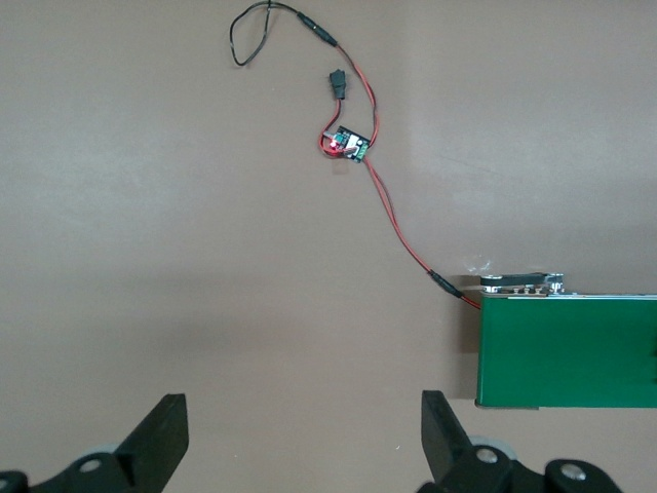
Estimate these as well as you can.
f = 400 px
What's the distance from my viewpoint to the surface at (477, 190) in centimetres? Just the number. 57.2
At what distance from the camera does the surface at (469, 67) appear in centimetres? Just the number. 55.6
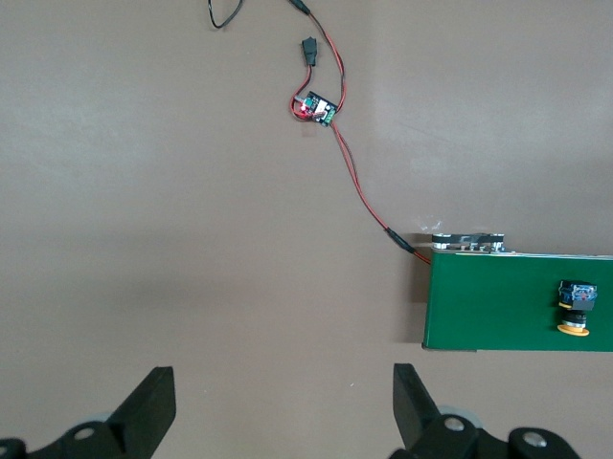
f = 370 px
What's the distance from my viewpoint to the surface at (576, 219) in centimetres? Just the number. 61.2
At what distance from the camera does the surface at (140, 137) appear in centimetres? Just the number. 56.7
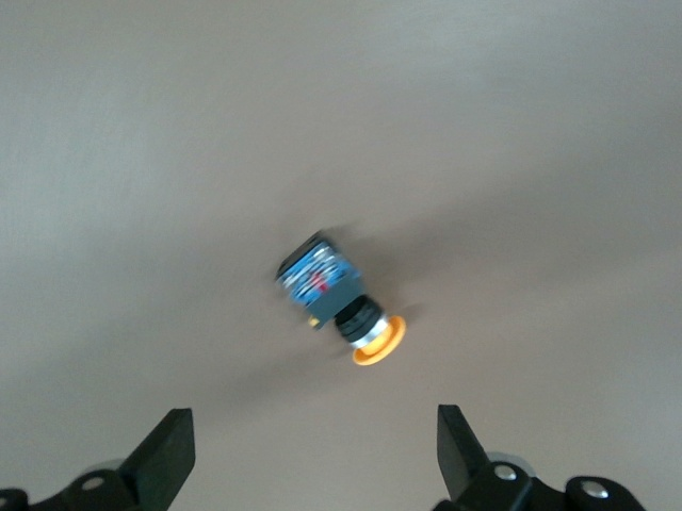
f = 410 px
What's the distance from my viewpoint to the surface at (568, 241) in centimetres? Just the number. 25.9
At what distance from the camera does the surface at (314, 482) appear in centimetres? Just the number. 30.4
